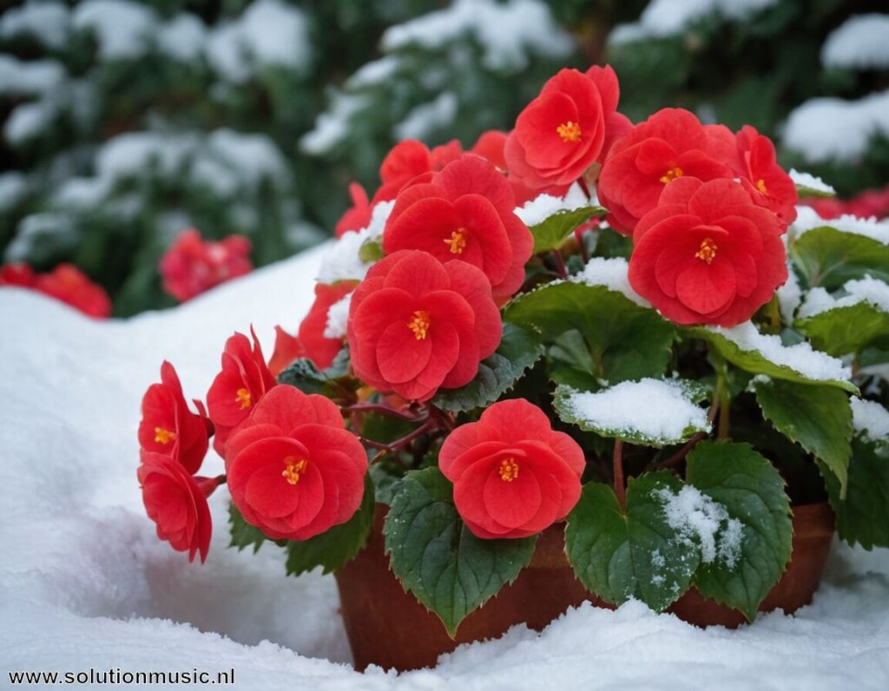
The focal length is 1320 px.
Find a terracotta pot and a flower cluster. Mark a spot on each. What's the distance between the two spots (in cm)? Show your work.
Terracotta pot: at (535, 595), depth ≈ 59.8 cm
Flower cluster: at (458, 316), depth ≈ 55.7 cm
Offset across the image ≈ 13.0 cm
Depth offset = 59.8 − 55.7 = 4.1 cm
Straight-line distance = √(offset across the image² + depth offset²) = √(13.0² + 4.1²) = 13.6 cm
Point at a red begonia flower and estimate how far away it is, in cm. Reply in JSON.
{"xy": [707, 254], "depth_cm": 56.0}
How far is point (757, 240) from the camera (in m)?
0.556
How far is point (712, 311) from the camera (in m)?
0.561
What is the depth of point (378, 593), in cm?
62.6
